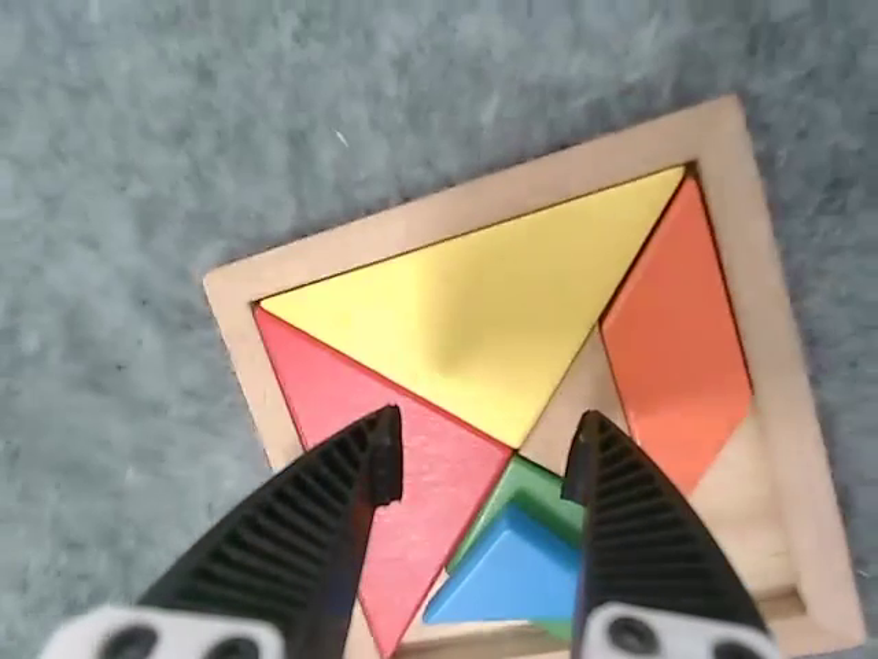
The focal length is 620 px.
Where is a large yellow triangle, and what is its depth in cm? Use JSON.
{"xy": [476, 319], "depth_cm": 13.4}
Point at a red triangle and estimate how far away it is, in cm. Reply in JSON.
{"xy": [453, 463], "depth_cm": 14.2}
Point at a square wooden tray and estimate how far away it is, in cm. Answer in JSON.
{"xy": [770, 507], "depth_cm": 13.7}
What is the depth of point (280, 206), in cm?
14.8
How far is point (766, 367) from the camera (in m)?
0.125
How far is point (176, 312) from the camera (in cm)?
15.9
